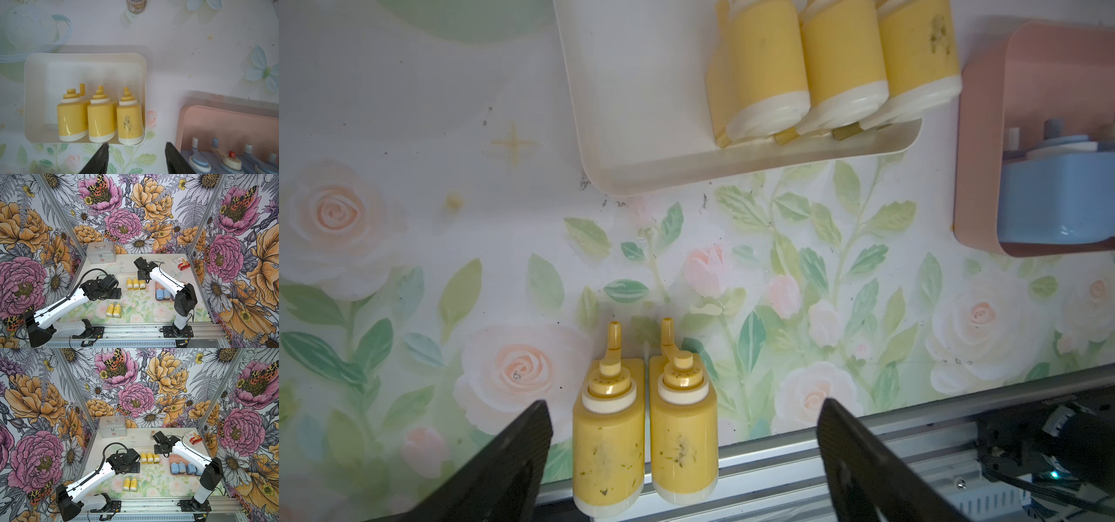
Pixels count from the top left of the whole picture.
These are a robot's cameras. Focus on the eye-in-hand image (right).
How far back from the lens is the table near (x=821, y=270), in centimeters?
About 27.7 centimeters from the camera.
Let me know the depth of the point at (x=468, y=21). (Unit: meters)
Somewhere near 0.224 meters.
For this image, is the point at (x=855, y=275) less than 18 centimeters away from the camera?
No.
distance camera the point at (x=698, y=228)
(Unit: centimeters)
Approximately 25.8 centimeters.
